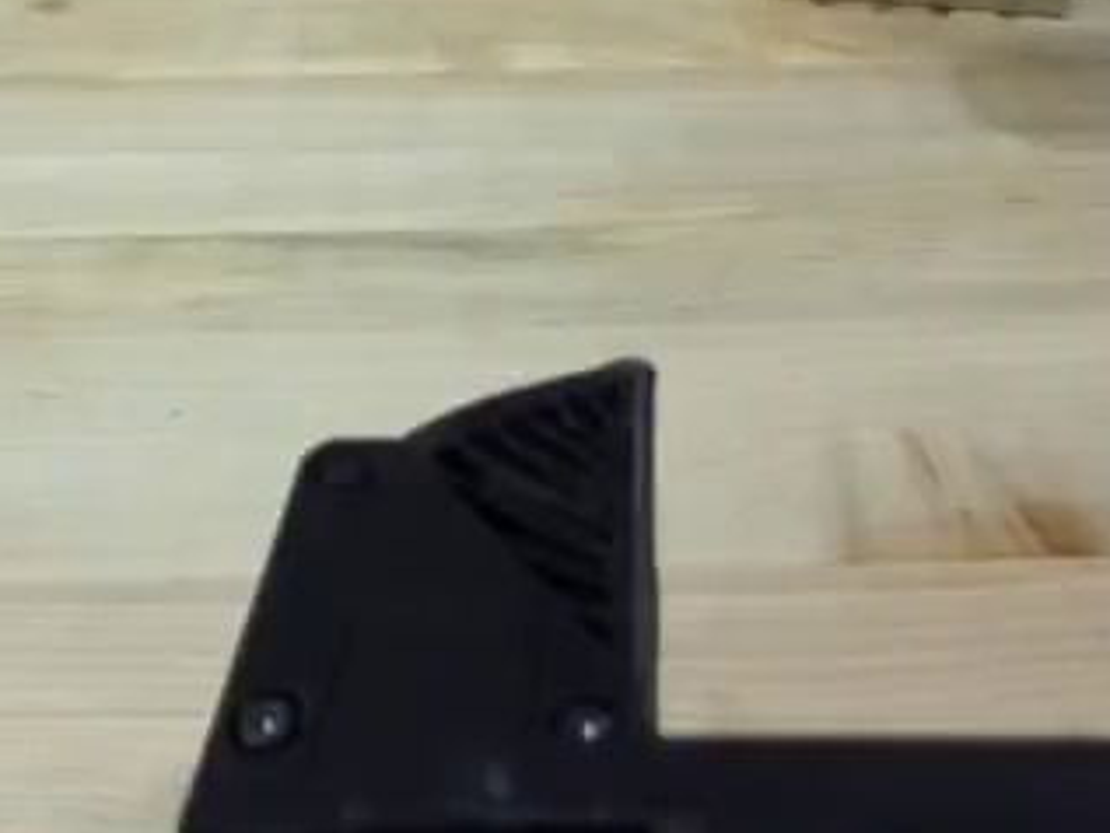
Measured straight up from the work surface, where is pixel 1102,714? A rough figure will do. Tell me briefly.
Relative to the work surface, the height of pixel 1102,714 is 0.00 m.
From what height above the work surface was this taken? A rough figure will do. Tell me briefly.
The lens's height over the work surface is 0.31 m.
